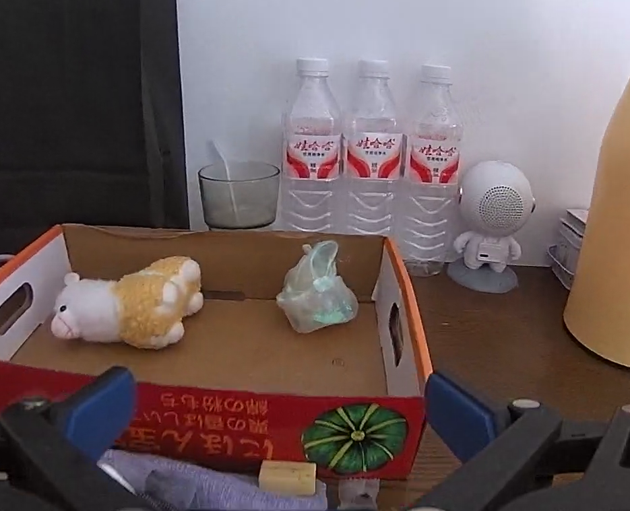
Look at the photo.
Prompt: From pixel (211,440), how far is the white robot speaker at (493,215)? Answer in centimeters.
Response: Around 35.7 cm

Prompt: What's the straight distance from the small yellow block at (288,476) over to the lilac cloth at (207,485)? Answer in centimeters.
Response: Around 5.3 cm

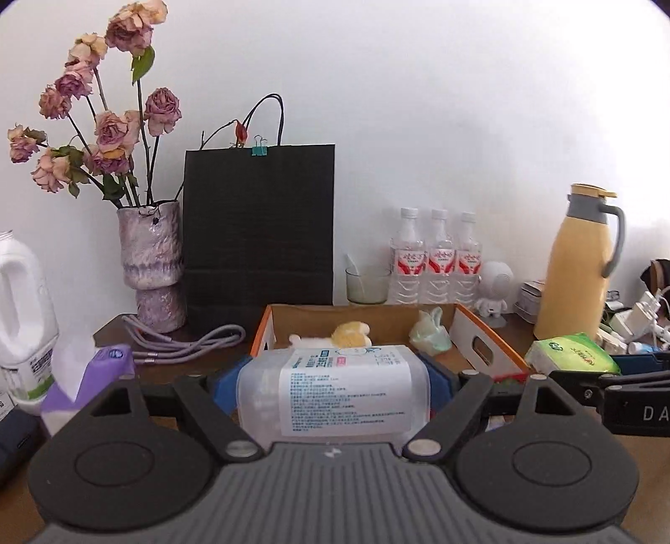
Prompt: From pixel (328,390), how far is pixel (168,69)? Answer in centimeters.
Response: Around 67.4 cm

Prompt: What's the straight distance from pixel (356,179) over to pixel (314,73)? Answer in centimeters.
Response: Around 22.5 cm

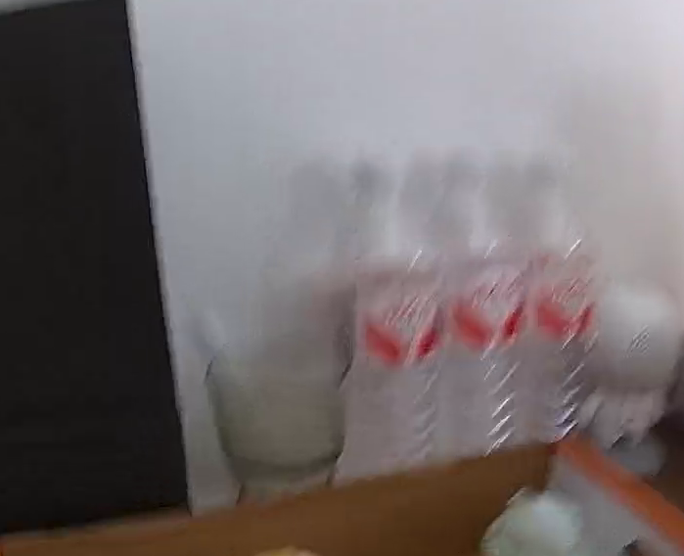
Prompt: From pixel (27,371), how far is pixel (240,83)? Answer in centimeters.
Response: Around 21.3 cm

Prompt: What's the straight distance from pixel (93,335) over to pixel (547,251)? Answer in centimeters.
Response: Around 30.0 cm

